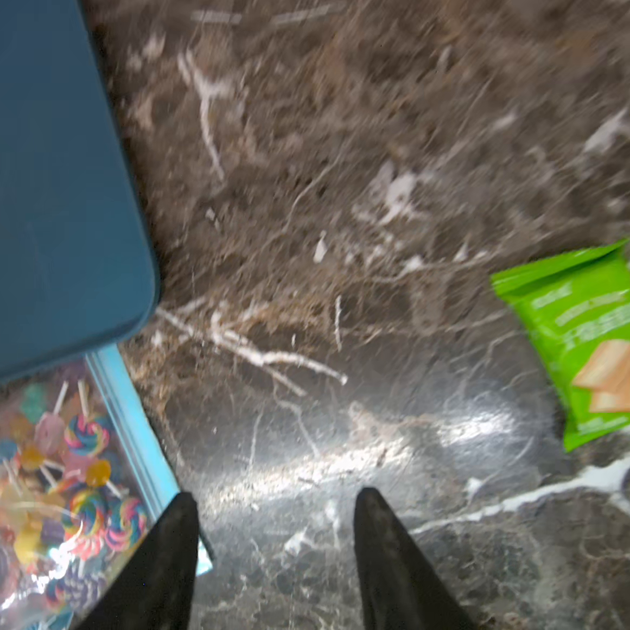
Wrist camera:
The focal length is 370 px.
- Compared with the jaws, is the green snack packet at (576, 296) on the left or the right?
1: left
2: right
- 2
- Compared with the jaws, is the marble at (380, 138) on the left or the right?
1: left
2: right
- 2
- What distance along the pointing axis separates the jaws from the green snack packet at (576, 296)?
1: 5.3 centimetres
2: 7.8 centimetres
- 2
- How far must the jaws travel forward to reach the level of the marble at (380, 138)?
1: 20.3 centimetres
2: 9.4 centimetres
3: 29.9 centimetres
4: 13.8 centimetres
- 4
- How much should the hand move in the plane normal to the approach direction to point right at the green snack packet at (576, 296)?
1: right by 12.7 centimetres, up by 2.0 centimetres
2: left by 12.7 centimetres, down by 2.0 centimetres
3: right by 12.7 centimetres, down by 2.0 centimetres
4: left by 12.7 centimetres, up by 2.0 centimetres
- 1
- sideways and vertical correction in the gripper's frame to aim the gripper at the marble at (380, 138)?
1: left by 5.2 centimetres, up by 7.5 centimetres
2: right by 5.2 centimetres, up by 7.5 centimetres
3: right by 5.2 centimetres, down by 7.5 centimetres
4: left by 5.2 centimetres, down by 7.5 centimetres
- 2
